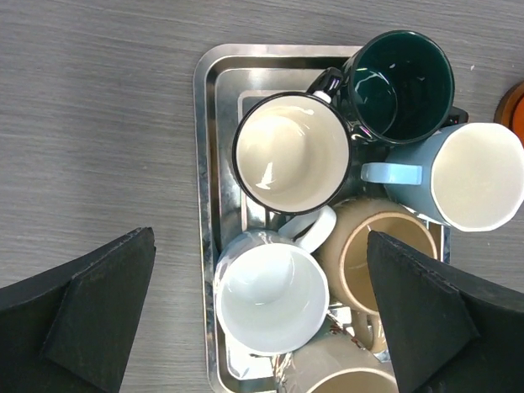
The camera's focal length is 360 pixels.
Must the jaws be moved left so they line up with the silver tray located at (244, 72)? Yes or no? Yes.
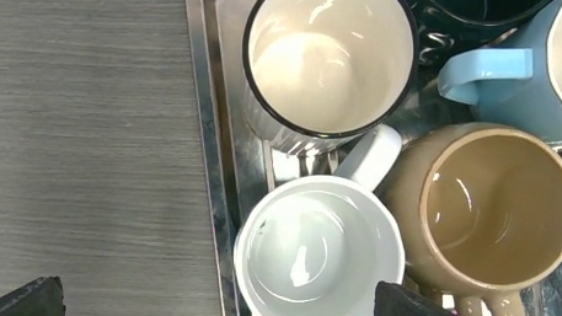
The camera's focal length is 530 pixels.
Must the jaws be moved left so they line up with the white cup located at (319, 247)? Yes or no? No.
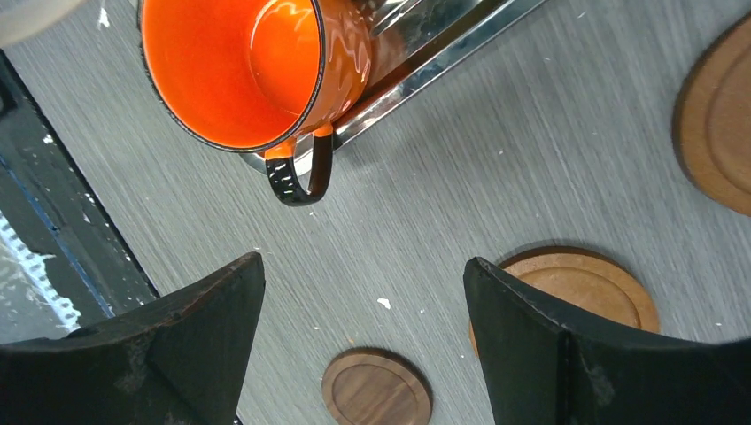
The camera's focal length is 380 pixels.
Must the jaws be moved left so they line up with the rectangular silver metal tray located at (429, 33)? Yes or no? No.
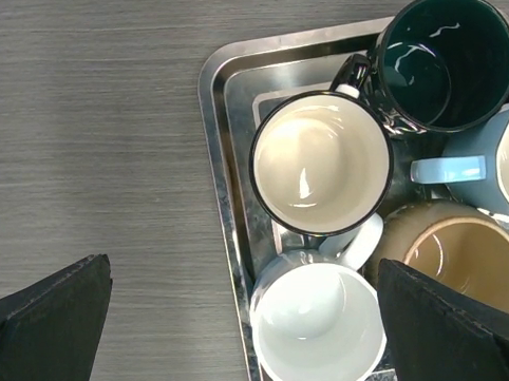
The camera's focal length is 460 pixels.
Must the jaws be moved left so they line up with the white cup located at (320, 339)? Yes or no? No.
